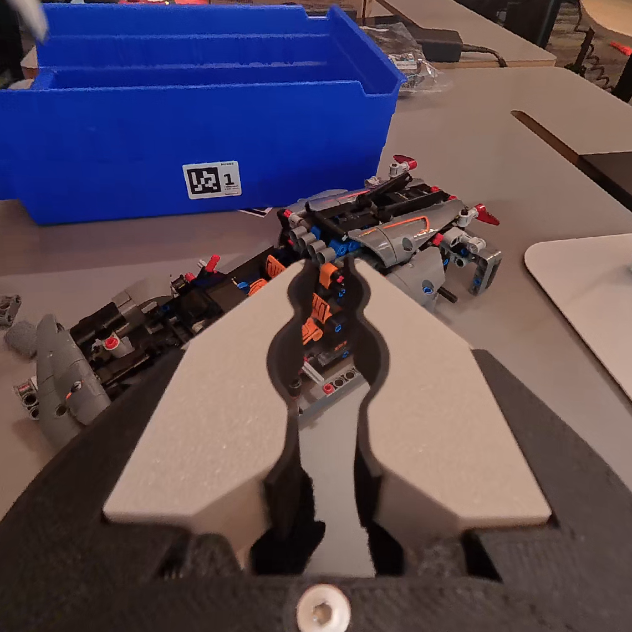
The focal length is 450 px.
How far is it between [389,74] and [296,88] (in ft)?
0.26

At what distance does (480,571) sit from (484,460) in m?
0.02

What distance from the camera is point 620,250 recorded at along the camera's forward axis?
34.1cm

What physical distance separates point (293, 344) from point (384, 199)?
20.4 centimetres

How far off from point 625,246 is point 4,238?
0.47 metres

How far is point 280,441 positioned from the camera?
0.246 ft

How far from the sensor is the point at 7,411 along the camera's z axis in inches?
9.29

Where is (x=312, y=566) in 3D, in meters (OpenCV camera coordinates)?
(-0.001, 0.104, 0.189)

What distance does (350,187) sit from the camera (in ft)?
1.21

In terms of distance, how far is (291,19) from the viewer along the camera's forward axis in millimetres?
440

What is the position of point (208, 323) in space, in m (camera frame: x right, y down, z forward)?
(-0.055, 0.003, 0.231)

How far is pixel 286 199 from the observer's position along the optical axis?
368mm

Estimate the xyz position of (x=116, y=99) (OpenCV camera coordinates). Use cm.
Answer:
(-12.3, -13.5, 27.7)

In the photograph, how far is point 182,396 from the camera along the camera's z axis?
84 mm

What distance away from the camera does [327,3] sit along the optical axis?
756mm

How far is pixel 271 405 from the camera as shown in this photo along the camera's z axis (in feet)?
0.27
